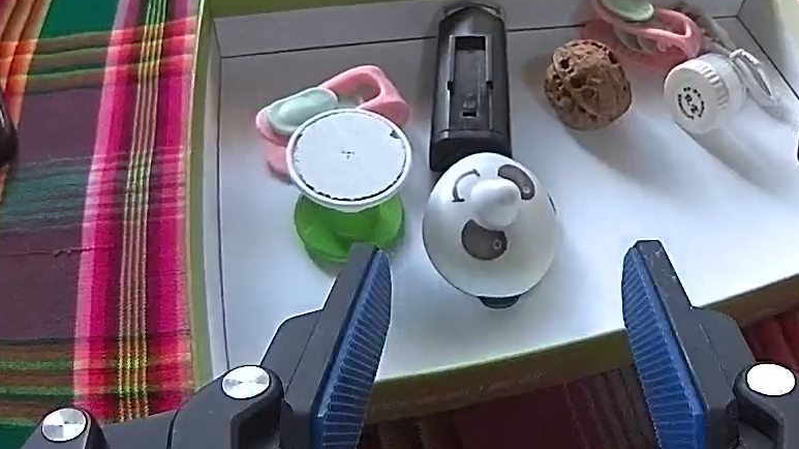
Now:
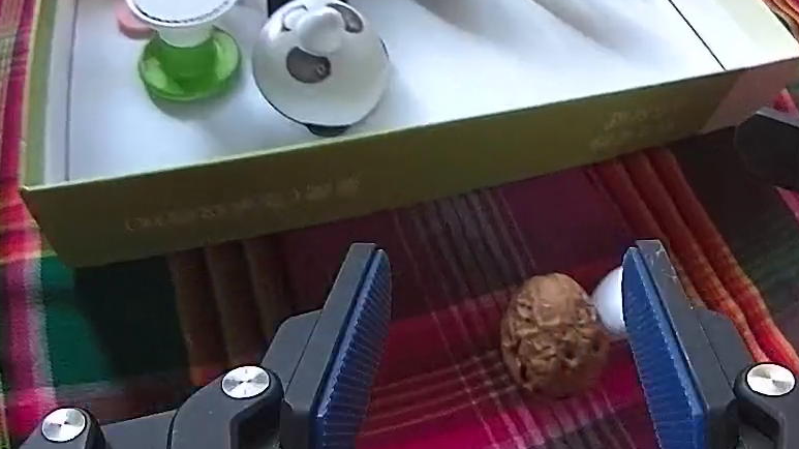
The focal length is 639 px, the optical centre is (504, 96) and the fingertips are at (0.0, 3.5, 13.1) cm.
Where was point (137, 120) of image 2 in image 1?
[295, 279]
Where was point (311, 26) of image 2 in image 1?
[487, 199]
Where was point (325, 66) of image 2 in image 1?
[501, 241]
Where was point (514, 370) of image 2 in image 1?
out of view
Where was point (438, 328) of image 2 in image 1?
out of view
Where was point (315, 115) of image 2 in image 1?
[488, 288]
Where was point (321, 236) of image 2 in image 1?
[493, 410]
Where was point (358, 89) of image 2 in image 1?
[530, 259]
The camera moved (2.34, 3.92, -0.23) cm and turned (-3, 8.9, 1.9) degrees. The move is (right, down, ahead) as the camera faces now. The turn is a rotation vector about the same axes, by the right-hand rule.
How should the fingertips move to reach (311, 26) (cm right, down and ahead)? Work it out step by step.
In image 1: (487, 199)
Lens distortion: small
Without the rotation = (487, 199) rotated by (3, -8.9, -1.9) degrees = (390, 168)
Disparity in y = 168 - 26 = 142 px
Pixels from centre = 168 - 96 = 72 px
Depth = (focal length × move down - pixels from centre × move ahead) / disparity = (639 × 3.92 - 72 × (-0.23)) / 142 = (2504.88 - (-16.56)) / 142 = 2521.44 / 142 = 17.8 cm
Right of the camera ≈ -5.5 cm
Down from the camera ≈ -2.0 cm
Offset = (right, down, depth) - fingertips = (-5.5, -2.0, 17.8) - (0.0, 3.5, 13.1) = (-5.5, -5.5, 4.7) cm
Between the fingers? no
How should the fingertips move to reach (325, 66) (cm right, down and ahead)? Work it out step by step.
In image 1: (501, 241)
Lens distortion: small
Without the rotation = (501, 241) rotated by (3, -8.9, -1.9) degrees = (406, 209)
Disparity in y = 209 - 66 = 143 px
Pixels from centre = 209 - 96 = 113 px
Depth = (focal length × move down - pixels from centre × move ahead) / disparity = (639 × 3.92 - 113 × (-0.23)) / 143 = (2504.88 - (-25.99)) / 143 = 2530.87 / 143 = 17.7 cm
Right of the camera ≈ -5.1 cm
Down from the camera ≈ -0.9 cm
Offset = (right, down, depth) - fingertips = (-5.1, -0.9, 17.7) - (0.0, 3.5, 13.1) = (-5.1, -4.4, 4.6) cm
Between the fingers? no
